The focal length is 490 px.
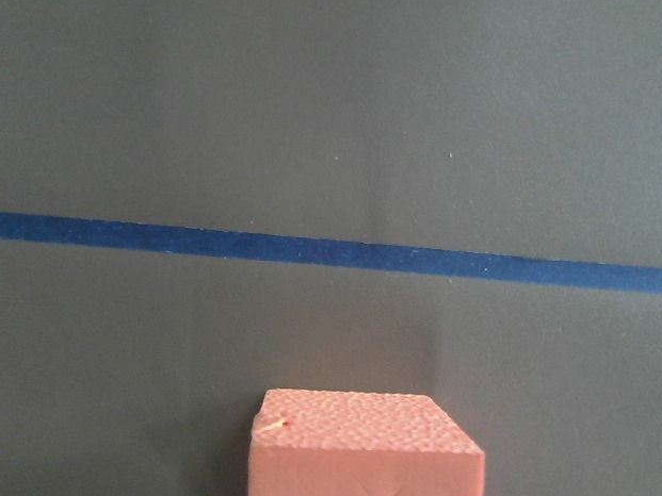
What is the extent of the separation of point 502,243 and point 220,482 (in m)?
0.136

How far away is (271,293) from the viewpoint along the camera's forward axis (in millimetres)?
182

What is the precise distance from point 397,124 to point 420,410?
0.341ft

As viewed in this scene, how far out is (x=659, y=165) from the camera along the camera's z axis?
7.57 inches

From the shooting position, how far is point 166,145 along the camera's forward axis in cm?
18.3

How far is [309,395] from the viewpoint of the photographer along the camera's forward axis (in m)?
0.175

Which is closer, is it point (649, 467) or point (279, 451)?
point (279, 451)

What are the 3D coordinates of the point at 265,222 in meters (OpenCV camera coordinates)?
(-0.024, -0.009, 0.183)

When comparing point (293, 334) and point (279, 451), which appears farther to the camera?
point (293, 334)

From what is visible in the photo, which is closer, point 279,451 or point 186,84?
point 279,451

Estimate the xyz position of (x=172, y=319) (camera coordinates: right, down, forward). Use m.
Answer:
(-0.058, 0.026, 0.179)

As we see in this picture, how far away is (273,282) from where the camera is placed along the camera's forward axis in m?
0.182

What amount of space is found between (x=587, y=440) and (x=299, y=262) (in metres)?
0.128

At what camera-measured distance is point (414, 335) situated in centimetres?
18.4

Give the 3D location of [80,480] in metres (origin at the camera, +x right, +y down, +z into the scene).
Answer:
(-0.089, 0.083, 0.175)

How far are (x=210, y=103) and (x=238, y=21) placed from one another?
33 mm

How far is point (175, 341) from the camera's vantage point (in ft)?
0.588

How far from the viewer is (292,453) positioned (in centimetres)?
12.5

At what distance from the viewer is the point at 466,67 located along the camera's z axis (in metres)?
0.190

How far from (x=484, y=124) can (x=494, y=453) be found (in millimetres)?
125

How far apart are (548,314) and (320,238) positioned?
9.1 cm
